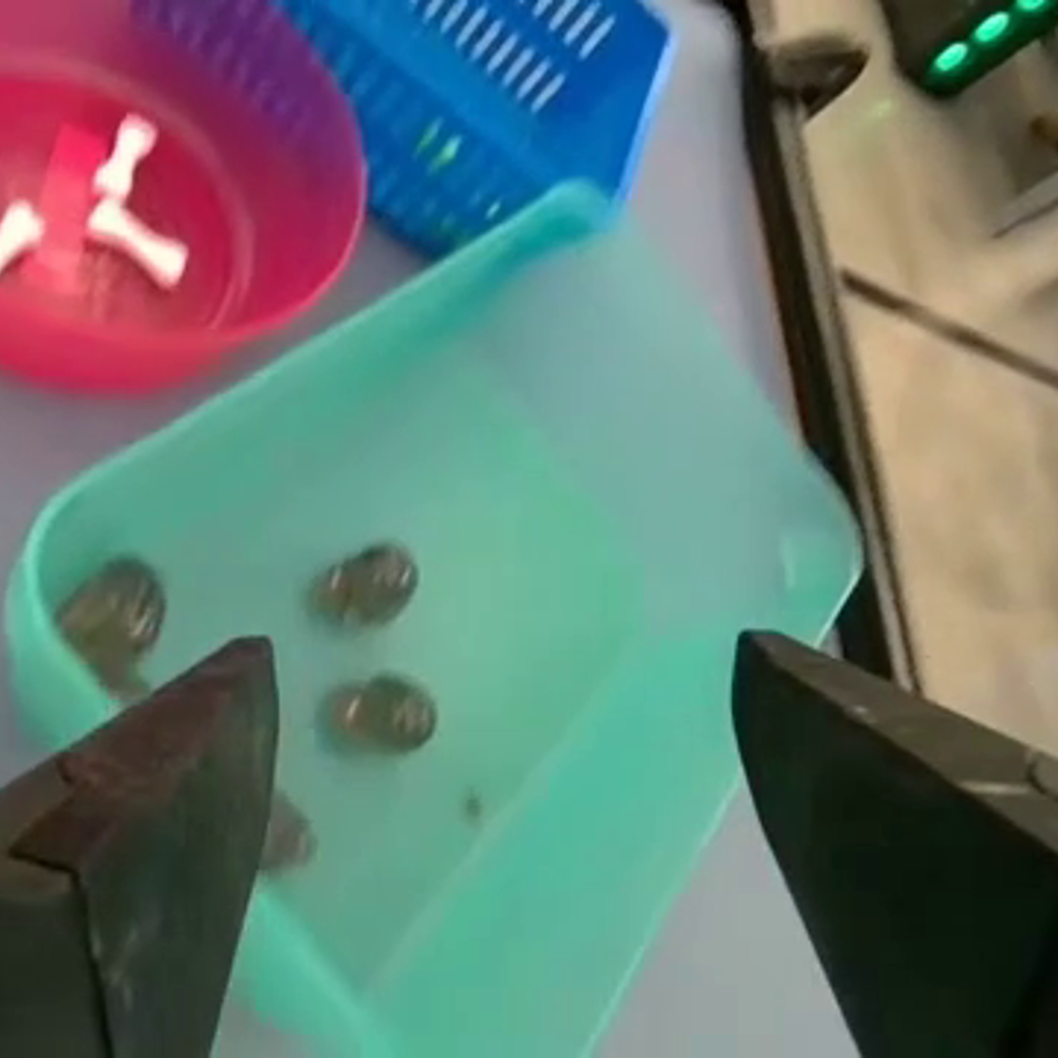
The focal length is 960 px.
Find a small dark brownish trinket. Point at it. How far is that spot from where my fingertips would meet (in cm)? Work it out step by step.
Where the fingertips would meet: at (498, 688), depth ≈ 10.9 cm
Small dark brownish trinket: at (365, 586), depth ≈ 22.6 cm
Ahead = object depth - fingertip depth = 22.6 - 10.9 = 11.7 cm
Right of the fingertips ≈ -2.0 cm
Down from the fingertips ≈ -0.4 cm
Total distance = sqrt(ahead^2 + right^2 + down^2) = sqrt(11.7^2 + (-2.0)^2 + (-0.4)^2) = 11.9 cm
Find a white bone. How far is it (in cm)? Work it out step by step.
Location: (119, 230)
Edges: (95, 213), (182, 272)
Size in the image = sqrt((182 - 95)^2 + (272 - 213)^2) = 105 px
True size ≈ 2.5 cm
Distance from the camera = focal length * true size / size in the image = 960 * 2.5 / 105 = 22.9 cm
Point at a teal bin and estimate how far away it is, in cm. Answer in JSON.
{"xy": [521, 424], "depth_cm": 29.3}
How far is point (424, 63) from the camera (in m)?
0.325
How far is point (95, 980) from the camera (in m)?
0.061
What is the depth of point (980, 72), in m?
2.749
